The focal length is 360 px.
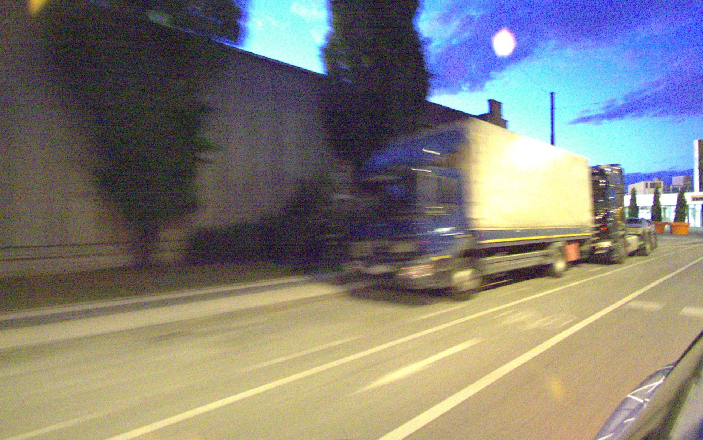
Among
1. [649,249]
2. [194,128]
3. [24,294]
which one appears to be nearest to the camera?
[24,294]

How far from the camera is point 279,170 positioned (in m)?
15.4

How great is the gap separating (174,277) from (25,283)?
3.35 metres

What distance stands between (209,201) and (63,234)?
4373 millimetres

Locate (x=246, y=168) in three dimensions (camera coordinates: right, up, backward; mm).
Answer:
(-3961, 1790, -14430)

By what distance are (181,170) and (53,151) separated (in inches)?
147

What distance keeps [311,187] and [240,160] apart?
3.01 meters

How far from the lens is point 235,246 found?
1254cm

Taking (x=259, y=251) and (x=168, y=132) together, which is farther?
(x=259, y=251)

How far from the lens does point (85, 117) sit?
11.1 metres

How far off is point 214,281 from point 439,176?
19.9ft

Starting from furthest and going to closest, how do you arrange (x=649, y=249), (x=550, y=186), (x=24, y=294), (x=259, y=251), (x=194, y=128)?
1. (x=649, y=249)
2. (x=259, y=251)
3. (x=194, y=128)
4. (x=550, y=186)
5. (x=24, y=294)

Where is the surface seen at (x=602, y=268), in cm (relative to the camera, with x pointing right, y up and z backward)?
(860, -170, -1222)

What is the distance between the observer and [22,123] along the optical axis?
33.5 feet

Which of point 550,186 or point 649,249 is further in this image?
point 649,249

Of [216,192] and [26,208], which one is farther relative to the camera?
[216,192]

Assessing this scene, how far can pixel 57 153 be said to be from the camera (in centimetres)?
1071

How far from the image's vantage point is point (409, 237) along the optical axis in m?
6.66

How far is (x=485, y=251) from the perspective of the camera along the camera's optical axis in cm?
912

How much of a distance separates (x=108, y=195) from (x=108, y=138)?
7.35 ft

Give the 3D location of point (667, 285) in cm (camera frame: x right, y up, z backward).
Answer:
(745, -154, -845)

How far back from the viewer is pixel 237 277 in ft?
32.3

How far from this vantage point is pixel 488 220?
763 cm
